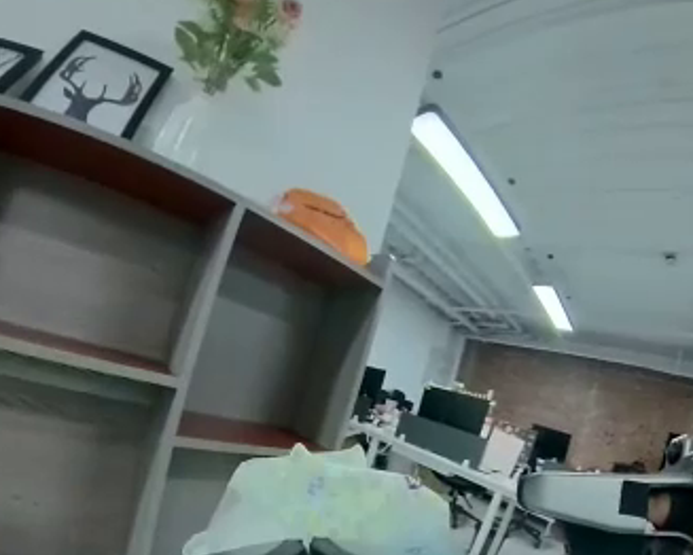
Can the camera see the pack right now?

Yep

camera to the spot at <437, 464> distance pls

2.23 metres

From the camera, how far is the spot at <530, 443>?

2.15 metres

